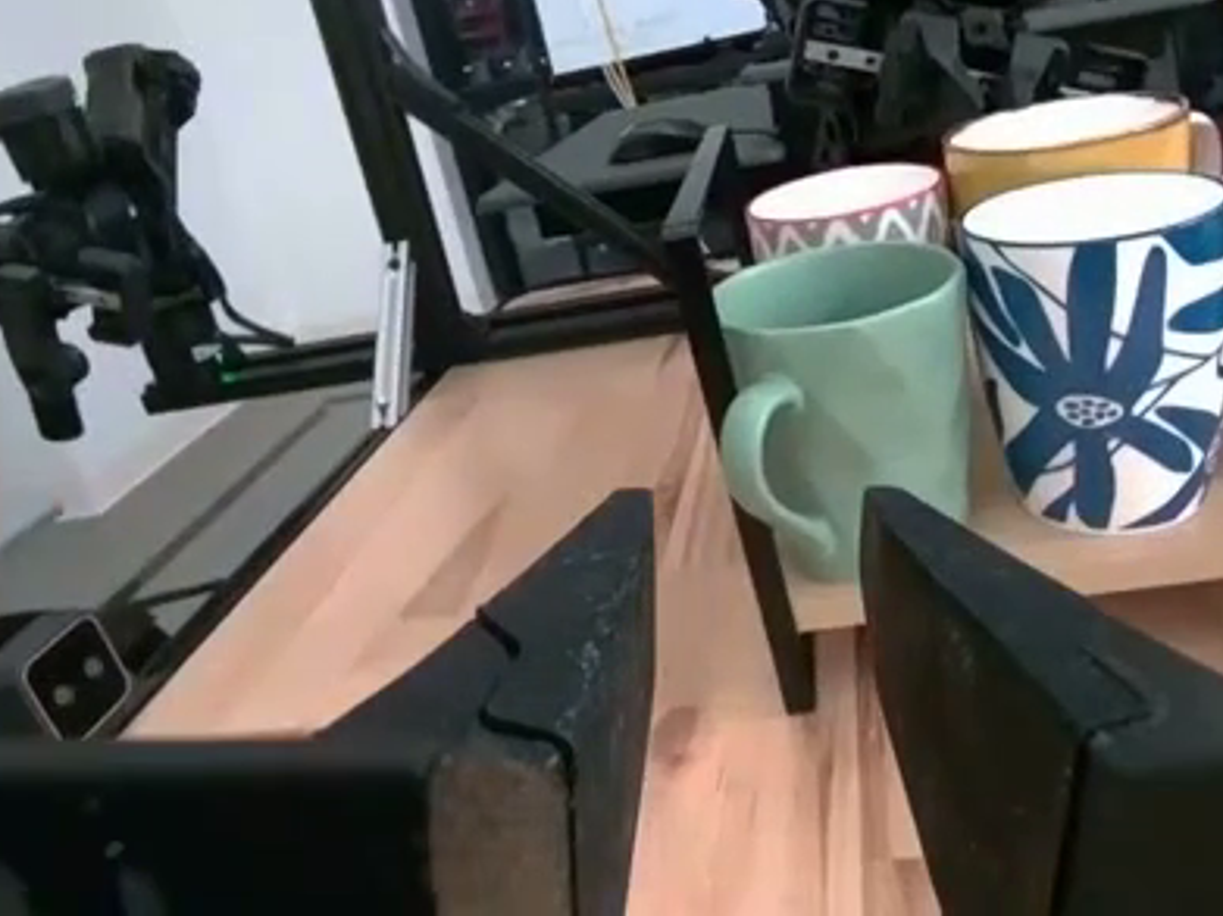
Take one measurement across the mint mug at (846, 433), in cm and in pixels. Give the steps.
Actual size ≈ 12.3 cm
Opposite edges: (838, 246), (853, 586)
Size in the image = √((853 − 838)² + (586 − 246)²) = 340 px
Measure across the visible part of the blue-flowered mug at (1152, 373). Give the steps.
Actual size ≈ 11.8 cm
Opposite edges: (1128, 174), (1170, 522)
Size in the image = √((1170 − 1128)² + (522 − 174)²) = 351 px
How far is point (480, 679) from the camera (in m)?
0.065
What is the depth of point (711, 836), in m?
0.318
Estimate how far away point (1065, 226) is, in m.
0.334
